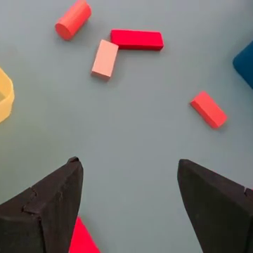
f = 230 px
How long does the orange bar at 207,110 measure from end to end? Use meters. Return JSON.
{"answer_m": 0.066}
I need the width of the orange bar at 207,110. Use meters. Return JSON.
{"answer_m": 0.035}
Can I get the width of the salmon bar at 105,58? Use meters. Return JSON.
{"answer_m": 0.030}
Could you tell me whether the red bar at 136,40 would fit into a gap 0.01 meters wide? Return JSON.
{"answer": false}
